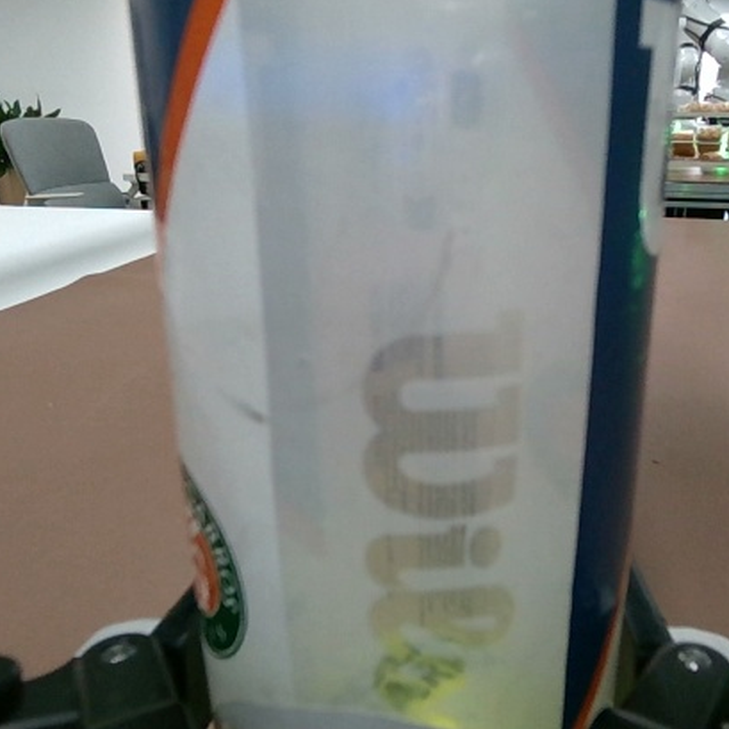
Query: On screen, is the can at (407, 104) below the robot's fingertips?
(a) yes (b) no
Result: (b)
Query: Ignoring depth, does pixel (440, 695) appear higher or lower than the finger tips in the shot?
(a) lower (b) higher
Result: (a)
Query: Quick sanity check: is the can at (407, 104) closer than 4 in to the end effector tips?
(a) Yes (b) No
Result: (b)
